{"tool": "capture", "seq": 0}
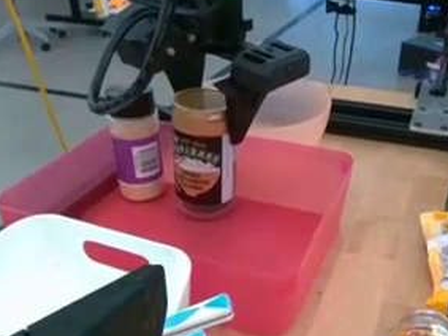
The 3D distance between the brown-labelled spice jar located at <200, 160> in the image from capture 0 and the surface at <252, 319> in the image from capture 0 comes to 0.16 meters.
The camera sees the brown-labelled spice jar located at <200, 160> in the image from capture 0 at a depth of 0.46 meters.
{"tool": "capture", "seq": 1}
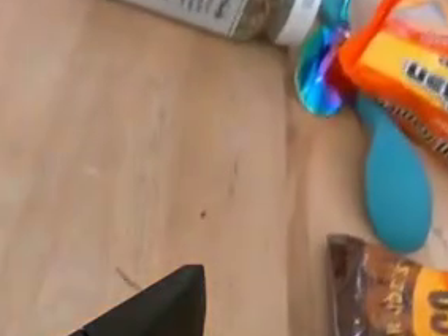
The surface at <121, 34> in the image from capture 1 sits 0.23 meters from the camera.
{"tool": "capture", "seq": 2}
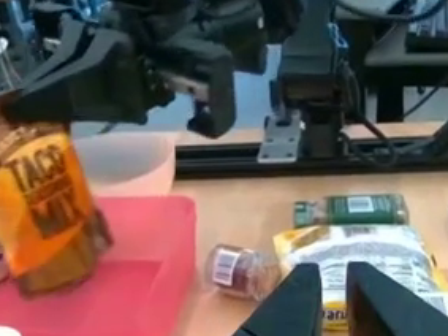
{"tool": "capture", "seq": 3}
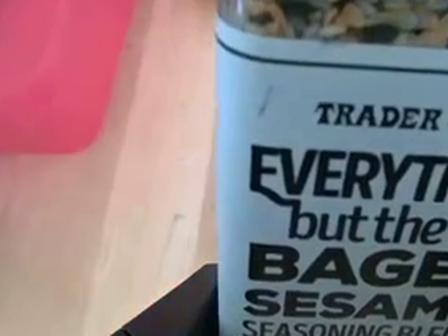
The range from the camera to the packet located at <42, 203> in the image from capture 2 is 0.32 meters.
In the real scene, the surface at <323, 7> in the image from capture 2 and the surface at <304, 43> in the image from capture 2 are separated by 0.04 meters, point to point.
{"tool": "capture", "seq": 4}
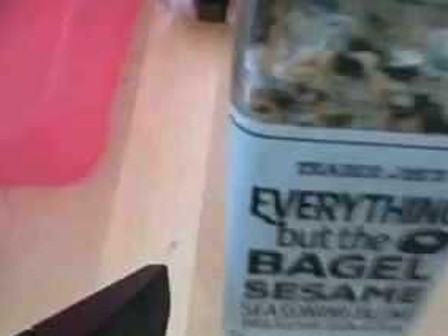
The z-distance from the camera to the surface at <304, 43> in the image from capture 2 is 0.59 meters.
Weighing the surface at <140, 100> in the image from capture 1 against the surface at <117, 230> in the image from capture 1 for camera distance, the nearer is the surface at <117, 230> in the image from capture 1.
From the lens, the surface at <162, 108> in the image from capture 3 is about 0.27 meters away.
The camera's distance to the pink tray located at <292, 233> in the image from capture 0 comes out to 0.47 meters.
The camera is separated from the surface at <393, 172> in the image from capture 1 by 0.22 meters.
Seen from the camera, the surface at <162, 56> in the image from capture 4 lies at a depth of 0.31 meters.
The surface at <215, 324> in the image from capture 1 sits 0.17 meters from the camera.
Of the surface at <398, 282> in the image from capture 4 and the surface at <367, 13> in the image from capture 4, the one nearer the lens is the surface at <367, 13> in the image from capture 4.
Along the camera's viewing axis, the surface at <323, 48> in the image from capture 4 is 0.06 meters out.
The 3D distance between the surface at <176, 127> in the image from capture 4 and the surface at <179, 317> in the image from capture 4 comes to 0.10 meters.
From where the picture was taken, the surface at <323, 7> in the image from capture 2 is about 0.57 meters away.
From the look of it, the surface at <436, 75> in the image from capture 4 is 0.06 meters from the camera.
